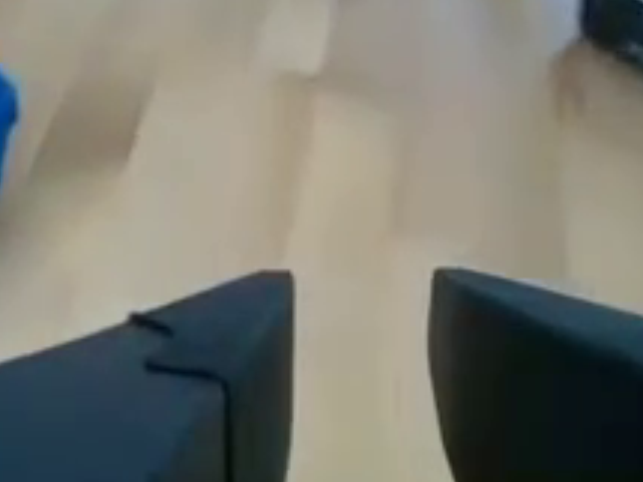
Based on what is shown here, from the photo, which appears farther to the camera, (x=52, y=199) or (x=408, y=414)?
(x=52, y=199)

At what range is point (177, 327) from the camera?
0.082m

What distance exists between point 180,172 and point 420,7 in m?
0.222

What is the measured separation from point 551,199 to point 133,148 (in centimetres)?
23.2

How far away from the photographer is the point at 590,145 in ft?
1.877

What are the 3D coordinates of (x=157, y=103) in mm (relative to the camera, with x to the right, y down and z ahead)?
(-96, -80, 552)

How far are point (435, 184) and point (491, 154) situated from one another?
0.045m

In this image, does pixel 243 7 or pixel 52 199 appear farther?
pixel 243 7

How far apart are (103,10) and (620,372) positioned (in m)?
0.576

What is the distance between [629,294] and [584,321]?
1.443 ft

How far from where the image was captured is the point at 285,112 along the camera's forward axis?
0.561m

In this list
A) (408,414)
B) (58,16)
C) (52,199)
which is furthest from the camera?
(58,16)

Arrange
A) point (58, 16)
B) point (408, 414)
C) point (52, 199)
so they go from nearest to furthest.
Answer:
point (408, 414)
point (52, 199)
point (58, 16)

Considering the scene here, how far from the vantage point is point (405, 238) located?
1.673 feet

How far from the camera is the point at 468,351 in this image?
3.75 inches

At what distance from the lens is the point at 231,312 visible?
0.087 meters

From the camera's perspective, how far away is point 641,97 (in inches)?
23.89

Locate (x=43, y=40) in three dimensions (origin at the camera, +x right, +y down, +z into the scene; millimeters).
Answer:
(-171, -123, 578)

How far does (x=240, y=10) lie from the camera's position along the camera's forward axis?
0.618 m

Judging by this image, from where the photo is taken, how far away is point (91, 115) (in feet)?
1.772

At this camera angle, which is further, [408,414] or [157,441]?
[408,414]

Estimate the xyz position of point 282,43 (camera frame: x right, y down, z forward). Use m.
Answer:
(-0.025, -0.125, 0.603)

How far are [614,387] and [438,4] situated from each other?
60.4cm
